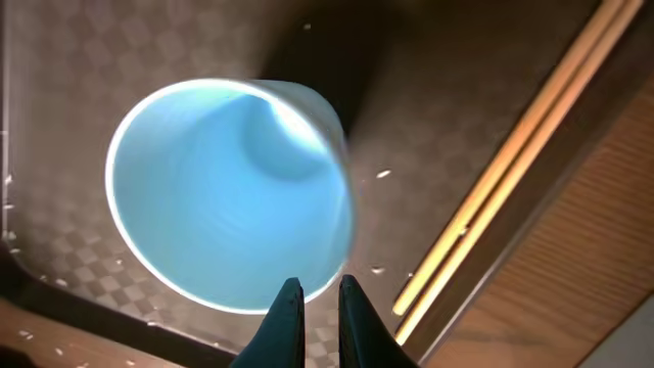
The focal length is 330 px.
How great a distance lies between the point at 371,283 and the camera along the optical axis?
0.208m

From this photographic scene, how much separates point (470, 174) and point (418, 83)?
0.057m

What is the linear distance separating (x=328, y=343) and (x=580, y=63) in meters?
0.218

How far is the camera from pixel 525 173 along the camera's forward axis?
175mm

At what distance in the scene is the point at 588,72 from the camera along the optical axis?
155mm

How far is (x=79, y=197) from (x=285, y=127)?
13.6 centimetres

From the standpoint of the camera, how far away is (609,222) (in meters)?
0.183

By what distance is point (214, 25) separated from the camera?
0.522ft

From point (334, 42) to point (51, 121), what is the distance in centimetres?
16.2

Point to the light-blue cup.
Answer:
(226, 194)

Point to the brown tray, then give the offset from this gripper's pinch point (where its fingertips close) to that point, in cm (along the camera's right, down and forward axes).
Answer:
(92, 61), offset (-11.9, -9.7, 7.5)

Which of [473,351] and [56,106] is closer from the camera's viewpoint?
[56,106]

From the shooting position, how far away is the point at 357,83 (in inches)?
6.47

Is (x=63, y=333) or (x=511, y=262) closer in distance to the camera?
(x=511, y=262)

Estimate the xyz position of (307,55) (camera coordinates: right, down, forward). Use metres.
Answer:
(-0.008, -0.062, 0.161)

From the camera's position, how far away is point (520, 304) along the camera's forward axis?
0.681ft

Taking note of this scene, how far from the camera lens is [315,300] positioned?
0.216m

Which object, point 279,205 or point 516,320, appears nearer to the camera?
point 279,205

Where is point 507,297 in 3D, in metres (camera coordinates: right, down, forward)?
(0.115, 0.072, 0.206)
